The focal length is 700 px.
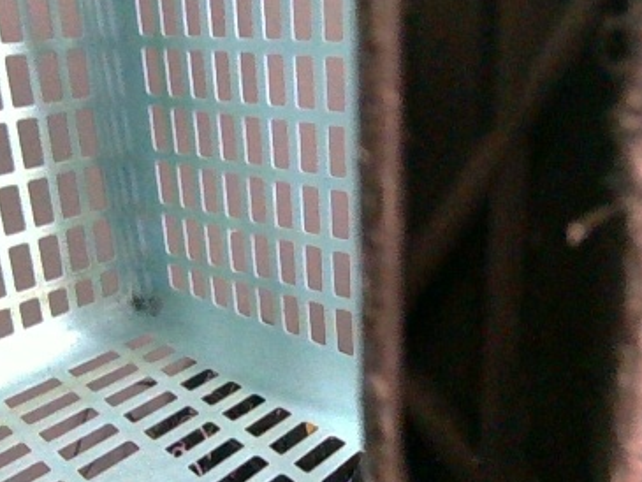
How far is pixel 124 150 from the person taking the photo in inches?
13.49

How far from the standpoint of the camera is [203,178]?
1.058 ft

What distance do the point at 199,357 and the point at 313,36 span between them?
0.547ft

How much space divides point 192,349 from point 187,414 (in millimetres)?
54

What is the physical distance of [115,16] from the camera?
0.321 metres

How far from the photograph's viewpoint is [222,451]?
12.18 inches

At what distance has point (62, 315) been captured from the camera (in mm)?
345

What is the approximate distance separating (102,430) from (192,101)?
15.2 centimetres

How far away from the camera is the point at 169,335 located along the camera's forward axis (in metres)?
0.362

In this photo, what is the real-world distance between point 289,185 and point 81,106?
0.106 meters

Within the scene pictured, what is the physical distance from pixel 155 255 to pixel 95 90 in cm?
8.5

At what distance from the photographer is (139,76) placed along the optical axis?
325 millimetres

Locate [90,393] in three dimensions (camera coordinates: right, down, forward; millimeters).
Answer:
(-97, 64, 311)

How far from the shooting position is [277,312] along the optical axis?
32.2 cm

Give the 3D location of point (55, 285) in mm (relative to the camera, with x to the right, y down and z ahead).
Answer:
(-122, 20, 339)

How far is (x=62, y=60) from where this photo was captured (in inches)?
12.33

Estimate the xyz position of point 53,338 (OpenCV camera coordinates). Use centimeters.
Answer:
(-12.4, 4.5, 34.3)

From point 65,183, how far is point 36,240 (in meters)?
0.028
